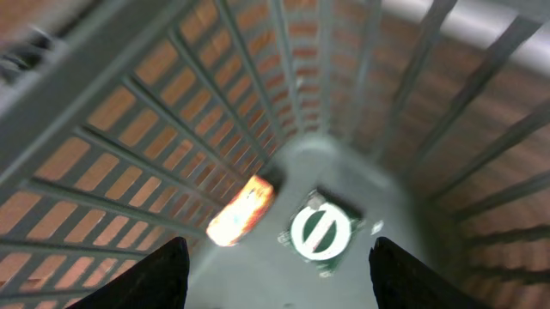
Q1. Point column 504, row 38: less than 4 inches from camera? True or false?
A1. False

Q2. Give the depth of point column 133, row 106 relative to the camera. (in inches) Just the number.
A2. 6.4

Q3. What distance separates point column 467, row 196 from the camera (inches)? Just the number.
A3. 9.4

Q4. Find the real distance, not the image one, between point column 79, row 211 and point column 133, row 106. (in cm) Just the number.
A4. 7.4

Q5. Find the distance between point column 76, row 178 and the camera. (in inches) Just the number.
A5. 6.2

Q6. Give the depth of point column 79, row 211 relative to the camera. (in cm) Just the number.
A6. 16.9

